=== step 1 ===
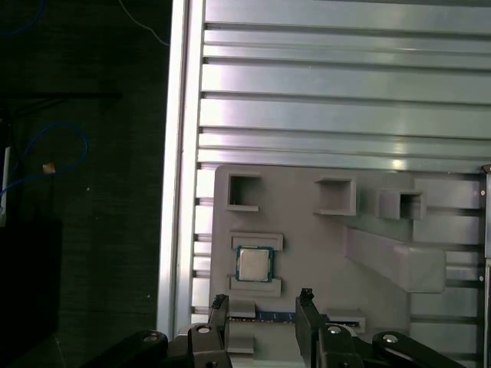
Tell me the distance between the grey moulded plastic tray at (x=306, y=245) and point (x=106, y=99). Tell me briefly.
Roughly 115.7 centimeters.
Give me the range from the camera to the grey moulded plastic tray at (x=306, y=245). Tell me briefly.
It's 33.0 centimeters away.
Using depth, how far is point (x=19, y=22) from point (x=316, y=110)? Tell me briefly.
About 146.9 centimeters apart.
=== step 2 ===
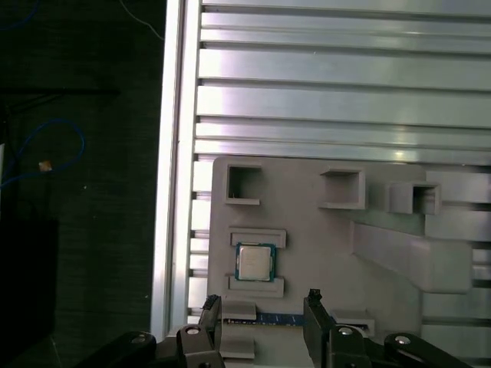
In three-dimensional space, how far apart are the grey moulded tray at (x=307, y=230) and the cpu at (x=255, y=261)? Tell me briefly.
Somewhere around 6.1 centimeters.
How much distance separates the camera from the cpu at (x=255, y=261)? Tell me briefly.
It's about 29.4 centimeters away.
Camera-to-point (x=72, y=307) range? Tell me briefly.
Around 115.4 centimeters.
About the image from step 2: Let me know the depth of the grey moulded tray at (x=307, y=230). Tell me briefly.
Roughly 30.7 centimeters from the viewpoint.
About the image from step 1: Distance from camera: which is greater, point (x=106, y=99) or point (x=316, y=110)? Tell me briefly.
Farther: point (x=106, y=99)
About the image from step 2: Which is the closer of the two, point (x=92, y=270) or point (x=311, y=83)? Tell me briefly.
Point (x=311, y=83) is in front.
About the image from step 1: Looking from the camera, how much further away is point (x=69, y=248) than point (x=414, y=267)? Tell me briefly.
About 100.0 centimeters further away.
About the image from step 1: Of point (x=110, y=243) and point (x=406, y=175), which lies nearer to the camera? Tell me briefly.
Point (x=406, y=175) is closer.
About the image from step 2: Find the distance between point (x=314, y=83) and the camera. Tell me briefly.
Maybe 32.0 centimeters.
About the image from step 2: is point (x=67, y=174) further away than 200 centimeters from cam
no
